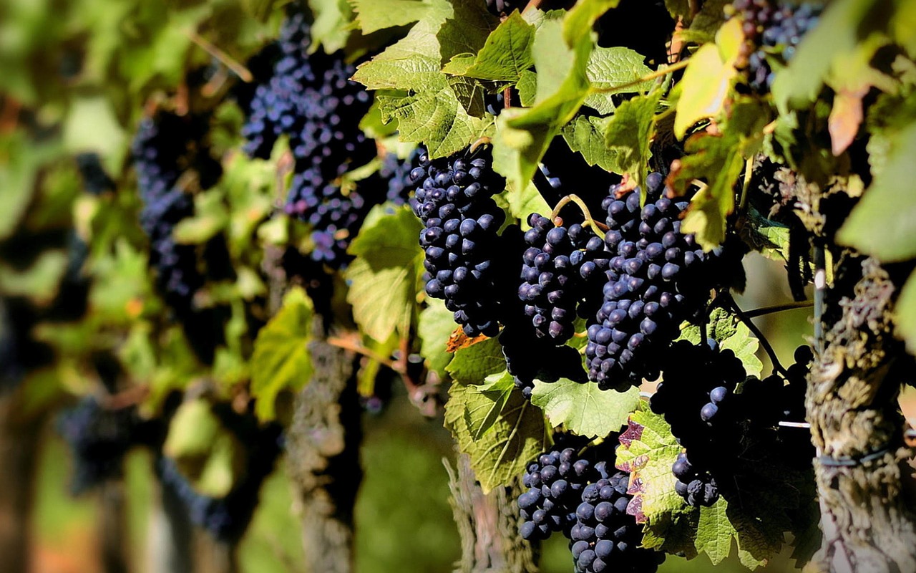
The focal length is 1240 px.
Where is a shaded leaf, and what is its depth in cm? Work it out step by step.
Position in the image: (386, 271)
Opposite edges: (378, 340), (391, 208)
Size in the image = sqrt((391 - 378)**2 + (340 - 208)**2) = 133 px
Actual size ~ 10.8 cm
Distance from the camera = focal length * actual size / size in the image = 1240 * 10.8 / 133 = 100.7 cm
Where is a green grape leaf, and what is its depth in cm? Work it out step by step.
Position in the image: (548, 104)
Opposite edges: (509, 183), (585, 31)
Size in the image = sqrt((585 - 509)**2 + (183 - 31)**2) = 170 px
Actual size ~ 10.2 cm
Distance from the camera = focal length * actual size / size in the image = 1240 * 10.2 / 170 = 74.4 cm
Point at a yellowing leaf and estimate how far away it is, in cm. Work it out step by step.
Position in the image: (707, 80)
Opposite edges: (679, 138), (736, 18)
Size in the image = sqrt((736 - 679)**2 + (138 - 18)**2) = 133 px
Actual size ~ 7.9 cm
Distance from the camera = focal length * actual size / size in the image = 1240 * 7.9 / 133 = 73.7 cm
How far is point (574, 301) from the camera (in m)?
0.79
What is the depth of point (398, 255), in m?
0.99
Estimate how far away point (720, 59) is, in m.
0.74
